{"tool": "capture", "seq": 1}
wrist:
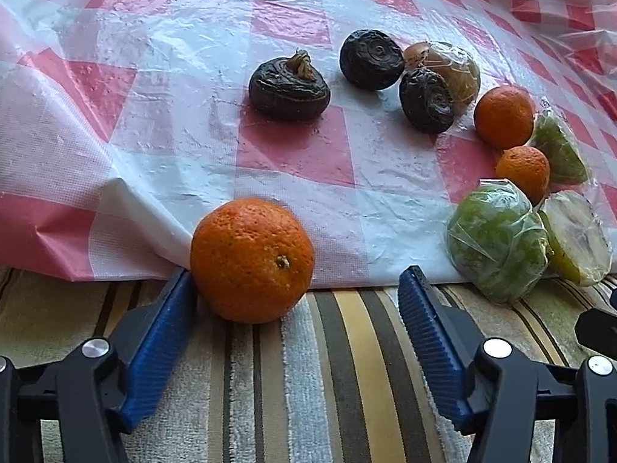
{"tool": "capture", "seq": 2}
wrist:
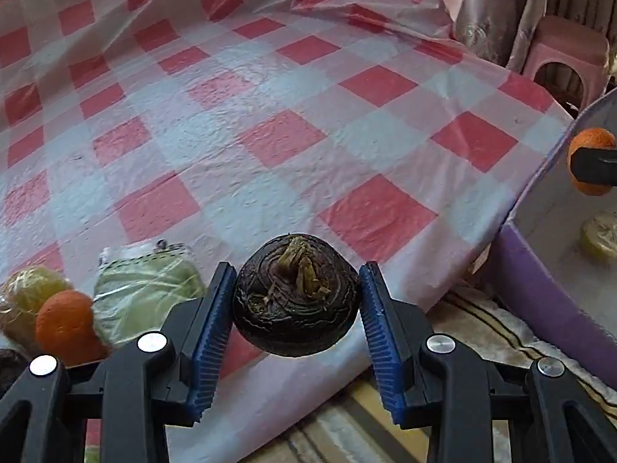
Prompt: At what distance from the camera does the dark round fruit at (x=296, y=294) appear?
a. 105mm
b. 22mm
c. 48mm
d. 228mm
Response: a

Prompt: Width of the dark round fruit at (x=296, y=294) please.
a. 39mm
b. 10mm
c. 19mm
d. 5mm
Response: a

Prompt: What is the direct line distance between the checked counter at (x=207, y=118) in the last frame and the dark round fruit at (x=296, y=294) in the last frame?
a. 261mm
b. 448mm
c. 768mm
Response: a

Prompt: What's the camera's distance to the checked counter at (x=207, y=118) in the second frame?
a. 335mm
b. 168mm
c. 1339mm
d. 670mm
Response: a

